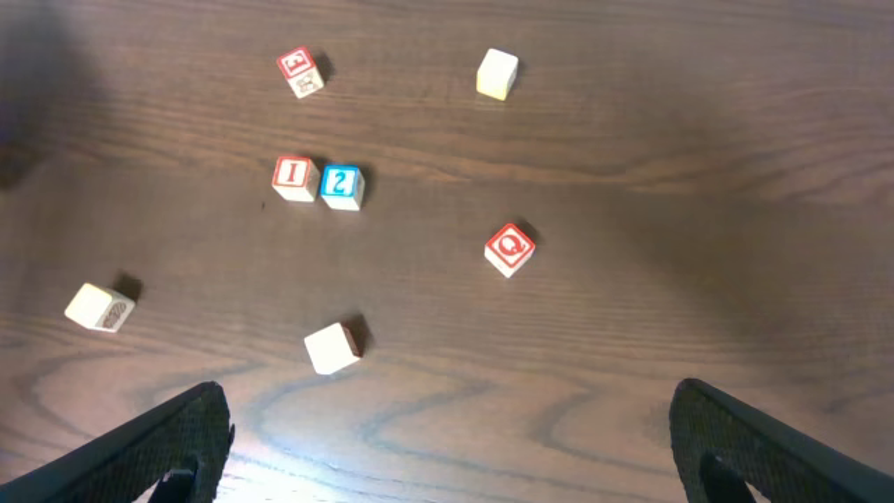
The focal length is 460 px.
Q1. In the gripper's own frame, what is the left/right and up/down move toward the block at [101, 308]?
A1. Go 28.8cm left and 13.0cm down.

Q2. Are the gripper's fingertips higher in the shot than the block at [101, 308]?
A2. No.

